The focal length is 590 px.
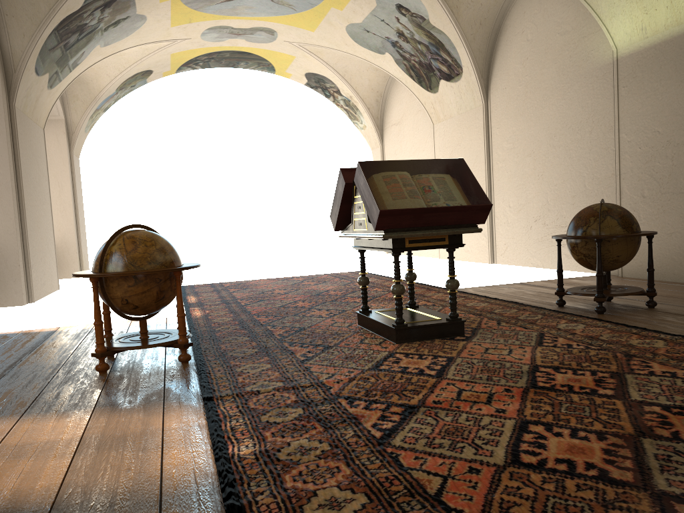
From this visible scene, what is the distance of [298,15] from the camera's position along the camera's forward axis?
17.1m

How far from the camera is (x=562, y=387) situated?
4370 mm

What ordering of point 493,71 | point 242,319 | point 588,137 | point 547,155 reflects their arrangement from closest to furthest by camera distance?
point 242,319 < point 588,137 < point 547,155 < point 493,71

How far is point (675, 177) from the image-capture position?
984cm

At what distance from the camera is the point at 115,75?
19.1 metres

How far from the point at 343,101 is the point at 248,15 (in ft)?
21.5

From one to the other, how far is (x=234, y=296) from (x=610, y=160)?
25.2ft

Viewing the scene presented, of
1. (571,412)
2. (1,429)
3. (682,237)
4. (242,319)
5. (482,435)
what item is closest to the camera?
(482,435)

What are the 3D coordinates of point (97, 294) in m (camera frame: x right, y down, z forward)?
(-2.38, 0.26, 5.76)

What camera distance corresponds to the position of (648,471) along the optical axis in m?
2.92

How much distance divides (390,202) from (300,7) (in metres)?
12.6

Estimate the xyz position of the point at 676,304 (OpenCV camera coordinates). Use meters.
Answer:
(4.41, 0.47, 7.80)

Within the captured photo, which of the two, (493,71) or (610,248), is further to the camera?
(493,71)

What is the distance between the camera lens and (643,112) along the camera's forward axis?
10.4 metres

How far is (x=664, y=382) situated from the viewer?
171 inches

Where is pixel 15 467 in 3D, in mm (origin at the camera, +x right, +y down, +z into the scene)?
(-1943, 1186, 3519)

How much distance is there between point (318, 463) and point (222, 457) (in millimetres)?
586

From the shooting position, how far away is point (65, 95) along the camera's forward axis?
19.1 m

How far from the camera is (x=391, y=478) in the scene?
9.80ft

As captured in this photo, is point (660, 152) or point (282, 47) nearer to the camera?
point (660, 152)

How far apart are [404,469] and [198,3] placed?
15.6 metres

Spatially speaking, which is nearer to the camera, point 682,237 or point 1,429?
point 1,429

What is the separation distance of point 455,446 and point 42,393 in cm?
374
